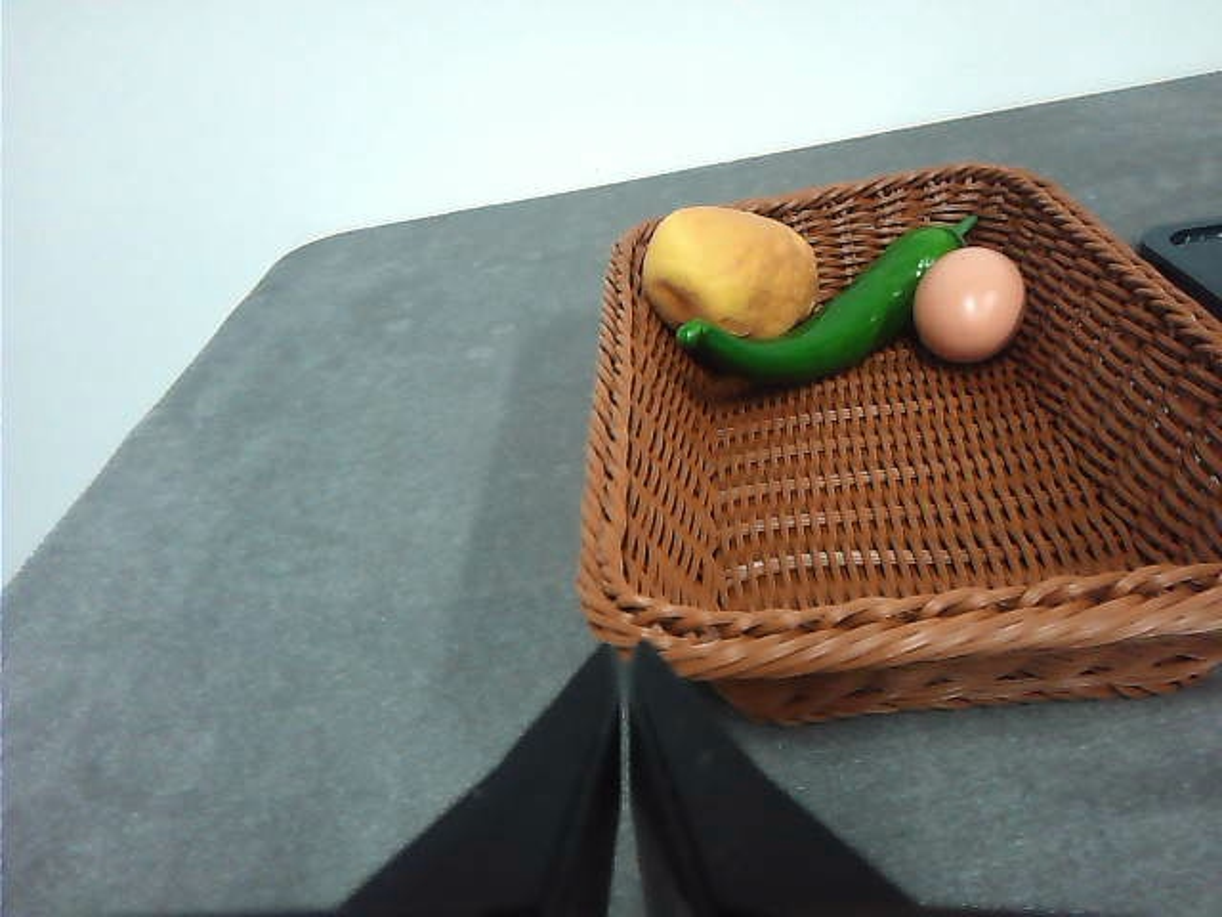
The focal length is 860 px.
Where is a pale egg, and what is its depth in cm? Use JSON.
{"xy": [969, 304], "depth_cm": 34.5}
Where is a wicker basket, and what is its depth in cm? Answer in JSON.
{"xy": [898, 619], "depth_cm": 19.2}
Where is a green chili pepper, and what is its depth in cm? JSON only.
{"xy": [841, 318], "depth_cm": 37.1}
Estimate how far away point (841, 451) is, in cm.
33.4
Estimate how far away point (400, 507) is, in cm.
37.2
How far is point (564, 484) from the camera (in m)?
0.364
